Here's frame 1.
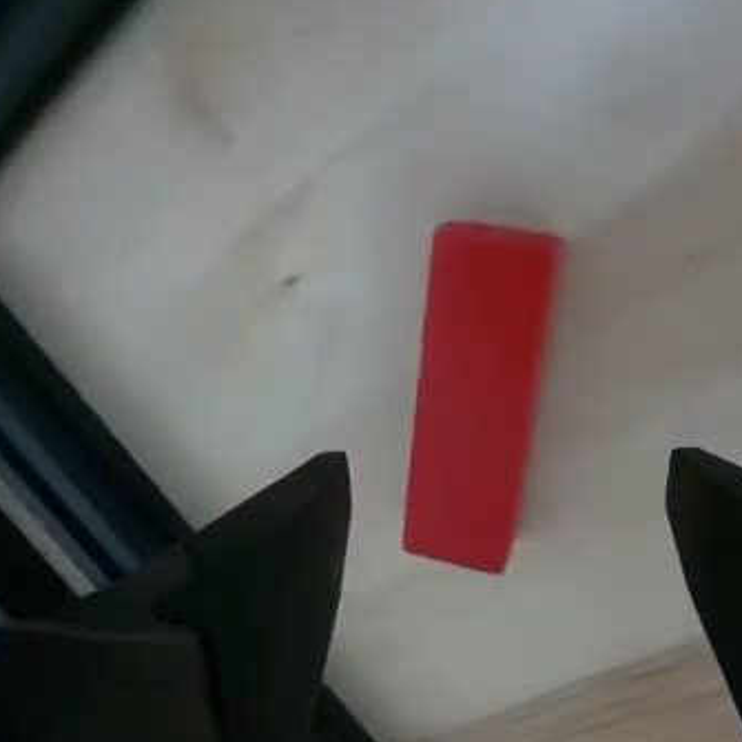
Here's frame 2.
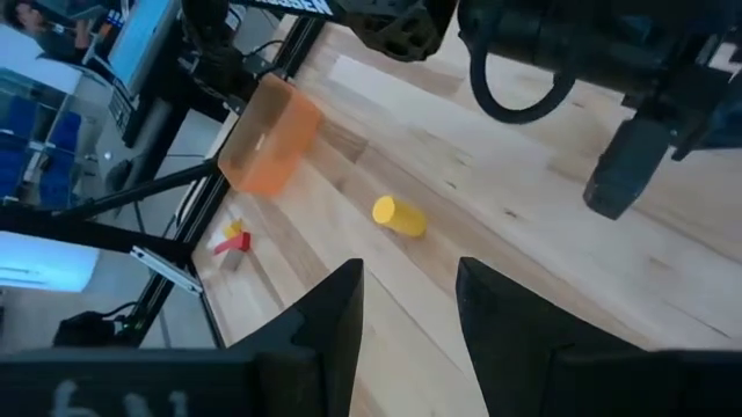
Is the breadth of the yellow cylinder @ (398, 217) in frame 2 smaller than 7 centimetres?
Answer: Yes.
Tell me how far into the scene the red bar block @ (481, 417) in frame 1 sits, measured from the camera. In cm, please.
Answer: Roughly 15.2 centimetres.
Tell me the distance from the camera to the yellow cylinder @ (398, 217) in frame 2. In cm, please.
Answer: Roughly 38.3 centimetres.
